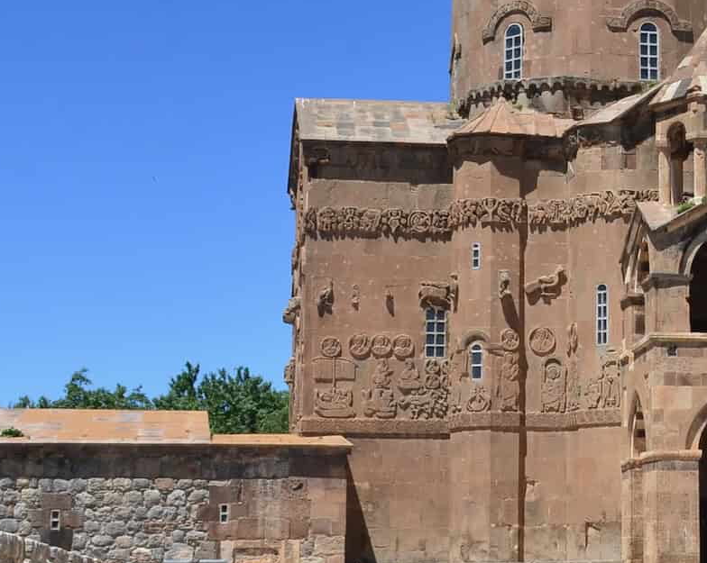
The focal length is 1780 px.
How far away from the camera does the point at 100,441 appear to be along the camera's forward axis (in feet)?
97.9

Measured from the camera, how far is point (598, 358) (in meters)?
34.3

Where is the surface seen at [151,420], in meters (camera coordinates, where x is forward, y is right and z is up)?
(33.10, -3.73, -2.56)

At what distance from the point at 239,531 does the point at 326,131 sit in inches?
392

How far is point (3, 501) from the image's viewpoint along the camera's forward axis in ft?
97.7

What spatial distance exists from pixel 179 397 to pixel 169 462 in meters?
45.8

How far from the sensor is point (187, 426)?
1262 inches

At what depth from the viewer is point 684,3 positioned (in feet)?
120

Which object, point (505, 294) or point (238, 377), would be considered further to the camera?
point (238, 377)

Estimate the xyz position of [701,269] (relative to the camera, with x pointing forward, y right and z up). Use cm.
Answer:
(3551, 701, 24)

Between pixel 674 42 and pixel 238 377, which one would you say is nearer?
pixel 674 42

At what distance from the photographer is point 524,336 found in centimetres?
3523

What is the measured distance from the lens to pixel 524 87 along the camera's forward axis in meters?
36.7

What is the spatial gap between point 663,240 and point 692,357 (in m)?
2.23

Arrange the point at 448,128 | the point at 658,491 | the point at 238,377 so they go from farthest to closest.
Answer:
1. the point at 238,377
2. the point at 448,128
3. the point at 658,491

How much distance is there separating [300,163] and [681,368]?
990 cm

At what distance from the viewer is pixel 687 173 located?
34.2m

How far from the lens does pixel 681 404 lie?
31682 millimetres

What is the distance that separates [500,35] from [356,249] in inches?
221

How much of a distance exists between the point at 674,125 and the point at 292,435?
943 cm

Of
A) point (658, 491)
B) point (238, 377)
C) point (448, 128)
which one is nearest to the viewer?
point (658, 491)

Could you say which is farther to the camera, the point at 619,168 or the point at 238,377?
the point at 238,377

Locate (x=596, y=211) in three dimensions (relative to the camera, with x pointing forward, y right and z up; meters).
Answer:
(34.77, 4.79, 1.39)
